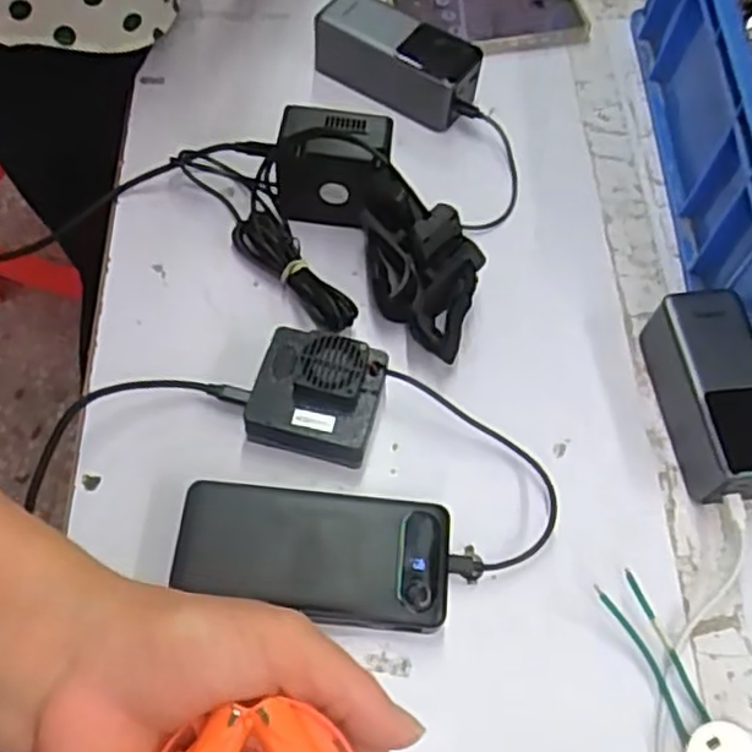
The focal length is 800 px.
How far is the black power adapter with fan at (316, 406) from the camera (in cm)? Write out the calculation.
Opposite edges: (256, 376), (379, 409)
Actual size ≈ 8.1 cm
Size in the image = √((379 - 256)² + (409 - 376)²) = 127 px
Distance = focal length × actual size / size in the image = 800 × 8.1 / 127 = 51.0 cm
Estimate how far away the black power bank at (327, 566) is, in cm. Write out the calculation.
Opposite edges: (175, 543), (449, 571)
Actual size ≈ 16.1 cm
Size in the image = √((449 - 175)² + (571 - 543)²) = 275 px
Distance = focal length × actual size / size in the image = 800 × 16.1 / 275 = 46.8 cm
